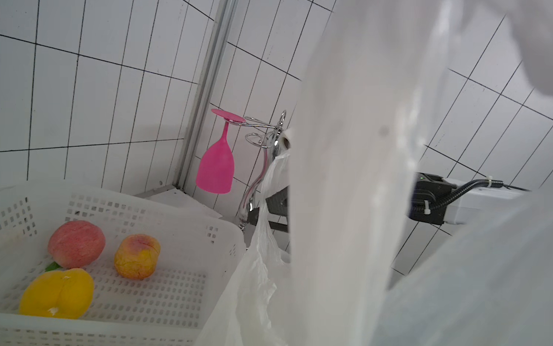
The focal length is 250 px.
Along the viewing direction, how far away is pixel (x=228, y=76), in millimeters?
759 mm

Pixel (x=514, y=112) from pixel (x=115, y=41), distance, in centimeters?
84.6 cm

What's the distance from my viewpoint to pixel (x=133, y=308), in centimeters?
41.5 cm

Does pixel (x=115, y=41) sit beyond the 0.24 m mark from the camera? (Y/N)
Y

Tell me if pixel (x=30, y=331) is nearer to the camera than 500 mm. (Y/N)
Y

